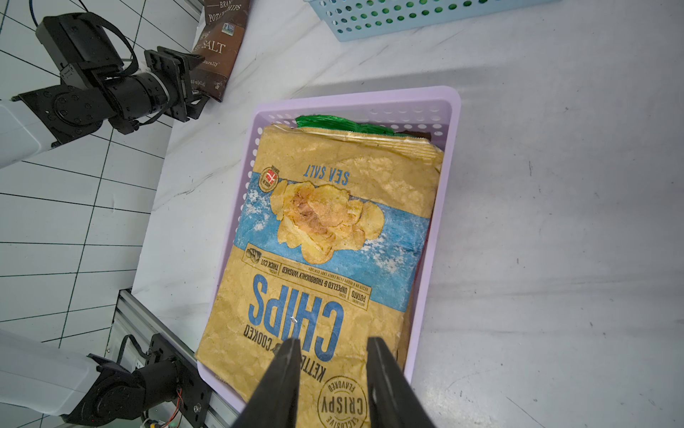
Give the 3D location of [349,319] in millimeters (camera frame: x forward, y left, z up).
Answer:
(229, -16, -94)

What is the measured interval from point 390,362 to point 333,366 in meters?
0.175

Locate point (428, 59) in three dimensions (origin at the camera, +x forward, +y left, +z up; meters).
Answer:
(0.305, -0.123, 0.184)

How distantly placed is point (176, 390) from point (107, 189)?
44.8 centimetres

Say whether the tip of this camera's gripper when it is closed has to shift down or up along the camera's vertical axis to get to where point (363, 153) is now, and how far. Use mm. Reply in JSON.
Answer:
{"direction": "up", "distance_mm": 107}

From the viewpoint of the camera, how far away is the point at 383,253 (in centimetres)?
22.3

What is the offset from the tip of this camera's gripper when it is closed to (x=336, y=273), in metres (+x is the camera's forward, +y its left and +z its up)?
(0.143, -0.003, -0.004)

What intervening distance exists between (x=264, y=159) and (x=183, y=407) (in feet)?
1.432

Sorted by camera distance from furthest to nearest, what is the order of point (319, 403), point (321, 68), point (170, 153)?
point (170, 153) → point (321, 68) → point (319, 403)

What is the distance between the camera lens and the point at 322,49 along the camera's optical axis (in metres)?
0.394

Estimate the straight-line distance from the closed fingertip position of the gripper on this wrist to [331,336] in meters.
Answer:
0.150

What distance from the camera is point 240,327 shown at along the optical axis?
0.273 m

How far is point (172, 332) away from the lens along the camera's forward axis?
485mm

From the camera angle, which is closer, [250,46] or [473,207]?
[473,207]

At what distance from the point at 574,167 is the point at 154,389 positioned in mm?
632

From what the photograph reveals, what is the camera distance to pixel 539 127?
0.785ft

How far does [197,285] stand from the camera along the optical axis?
46.5cm

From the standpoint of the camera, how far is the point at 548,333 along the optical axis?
214 millimetres

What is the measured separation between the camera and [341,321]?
0.231 meters

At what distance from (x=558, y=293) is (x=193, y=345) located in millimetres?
542

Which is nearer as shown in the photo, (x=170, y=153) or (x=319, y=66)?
(x=319, y=66)

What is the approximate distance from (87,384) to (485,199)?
54.5 centimetres

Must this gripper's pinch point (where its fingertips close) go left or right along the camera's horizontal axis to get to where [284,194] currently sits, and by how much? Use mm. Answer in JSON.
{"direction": "left", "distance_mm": 54}

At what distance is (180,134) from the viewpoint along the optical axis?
1.908 feet

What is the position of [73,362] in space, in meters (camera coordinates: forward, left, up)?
(0.316, 0.343, -0.183)

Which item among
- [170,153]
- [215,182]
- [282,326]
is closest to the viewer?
[282,326]
